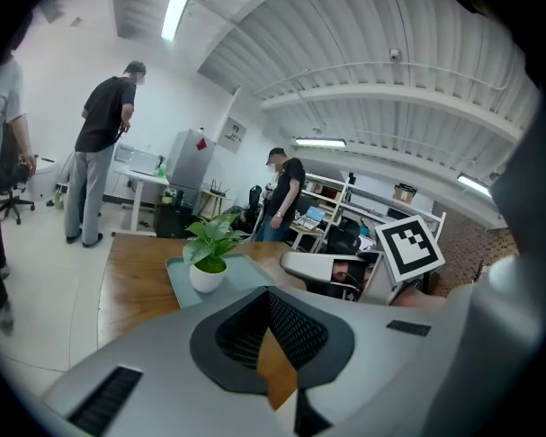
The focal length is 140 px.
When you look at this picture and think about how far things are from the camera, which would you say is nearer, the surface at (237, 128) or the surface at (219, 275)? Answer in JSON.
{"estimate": "surface at (219, 275)"}
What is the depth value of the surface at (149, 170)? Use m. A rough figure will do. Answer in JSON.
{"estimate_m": 1.2}
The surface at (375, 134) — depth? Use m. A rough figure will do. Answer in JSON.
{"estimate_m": 2.1}
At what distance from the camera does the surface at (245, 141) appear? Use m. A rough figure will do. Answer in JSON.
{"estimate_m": 2.6}
